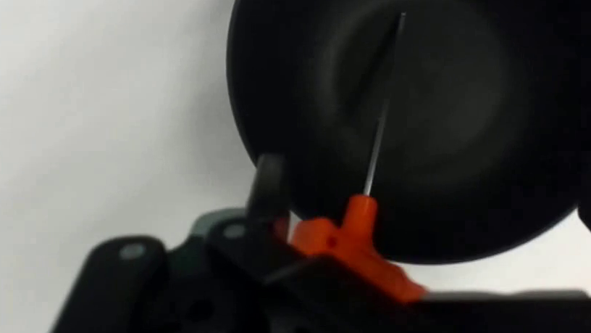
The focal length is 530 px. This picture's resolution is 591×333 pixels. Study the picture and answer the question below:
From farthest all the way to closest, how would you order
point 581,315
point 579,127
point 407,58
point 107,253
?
1. point 407,58
2. point 579,127
3. point 107,253
4. point 581,315

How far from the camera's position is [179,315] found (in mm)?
106

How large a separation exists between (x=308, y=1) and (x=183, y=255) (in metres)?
0.198

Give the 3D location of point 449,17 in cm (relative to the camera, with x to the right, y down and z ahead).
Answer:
(8.6, -8.4, 28.9)

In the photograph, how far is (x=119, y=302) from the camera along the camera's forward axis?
9.3 cm

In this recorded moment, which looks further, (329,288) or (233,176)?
(233,176)

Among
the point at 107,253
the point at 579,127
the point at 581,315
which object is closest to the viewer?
the point at 581,315

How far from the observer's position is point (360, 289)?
85 millimetres

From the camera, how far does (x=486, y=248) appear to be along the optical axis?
236 millimetres

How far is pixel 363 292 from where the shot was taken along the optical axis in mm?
85

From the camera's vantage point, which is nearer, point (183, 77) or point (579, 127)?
point (579, 127)

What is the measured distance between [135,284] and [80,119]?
239 mm

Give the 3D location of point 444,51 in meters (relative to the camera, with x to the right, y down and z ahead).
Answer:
(0.083, -0.064, 0.289)

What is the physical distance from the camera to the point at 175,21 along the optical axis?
31.4cm

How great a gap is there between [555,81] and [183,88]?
20.2 centimetres

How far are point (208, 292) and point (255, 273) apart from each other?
0.60 inches

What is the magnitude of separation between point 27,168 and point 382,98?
0.657 feet

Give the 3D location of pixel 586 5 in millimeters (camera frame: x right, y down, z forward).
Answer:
(144, -80, 249)

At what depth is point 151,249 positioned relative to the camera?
0.106 m

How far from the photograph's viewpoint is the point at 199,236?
0.386 ft

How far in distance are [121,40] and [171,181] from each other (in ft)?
0.288

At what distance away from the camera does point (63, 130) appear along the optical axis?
31.3 cm

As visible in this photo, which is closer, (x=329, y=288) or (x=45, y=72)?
(x=329, y=288)
